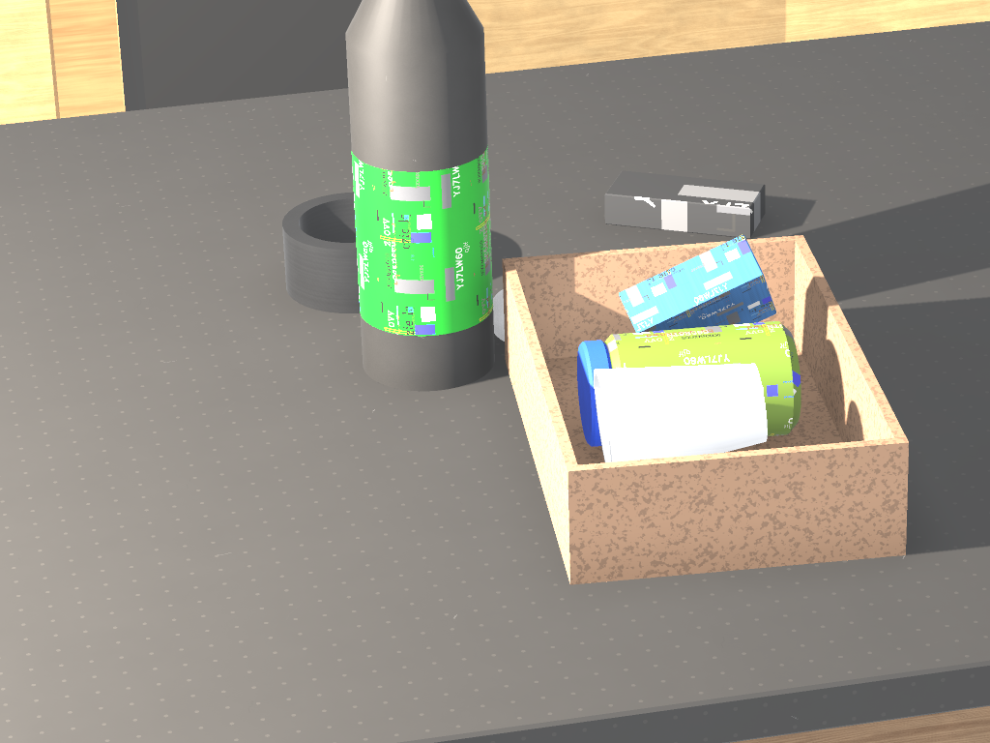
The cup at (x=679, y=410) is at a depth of 2.02 meters.
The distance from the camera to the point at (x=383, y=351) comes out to 2.21 meters.
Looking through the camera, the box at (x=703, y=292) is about 2.11 meters away.
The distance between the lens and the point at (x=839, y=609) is 1.95 meters.
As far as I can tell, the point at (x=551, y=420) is 2.01 meters from the camera.
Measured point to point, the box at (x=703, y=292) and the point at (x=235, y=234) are 0.46 meters apart.
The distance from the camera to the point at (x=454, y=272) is 2.18 meters.
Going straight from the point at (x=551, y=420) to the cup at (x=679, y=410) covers 0.08 meters.
